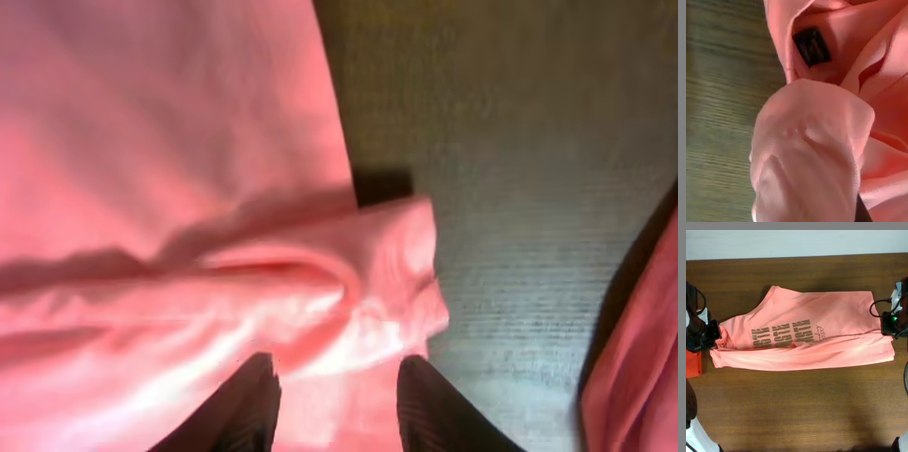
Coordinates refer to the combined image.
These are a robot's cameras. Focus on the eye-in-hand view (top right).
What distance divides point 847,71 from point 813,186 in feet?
0.264

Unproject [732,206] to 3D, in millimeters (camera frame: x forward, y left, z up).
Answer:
(211, 37, -55)

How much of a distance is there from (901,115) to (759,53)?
0.076 m

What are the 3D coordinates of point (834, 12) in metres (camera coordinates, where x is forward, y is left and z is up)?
(0.138, -0.016, 0.041)

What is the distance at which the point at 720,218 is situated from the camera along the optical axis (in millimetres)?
216

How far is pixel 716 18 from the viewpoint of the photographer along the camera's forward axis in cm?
14.6

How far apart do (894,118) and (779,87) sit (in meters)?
0.059

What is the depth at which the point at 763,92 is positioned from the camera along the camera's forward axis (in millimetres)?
167

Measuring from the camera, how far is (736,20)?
147 mm

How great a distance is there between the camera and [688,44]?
15.2 centimetres

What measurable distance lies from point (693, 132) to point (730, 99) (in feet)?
0.090

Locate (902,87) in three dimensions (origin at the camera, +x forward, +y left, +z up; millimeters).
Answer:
(152, -48, 11)

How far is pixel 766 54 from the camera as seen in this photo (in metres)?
0.156

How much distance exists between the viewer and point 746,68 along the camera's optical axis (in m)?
0.159

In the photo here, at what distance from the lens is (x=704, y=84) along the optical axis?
0.164 m

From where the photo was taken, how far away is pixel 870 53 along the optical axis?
0.140 metres

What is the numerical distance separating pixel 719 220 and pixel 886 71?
13.8cm
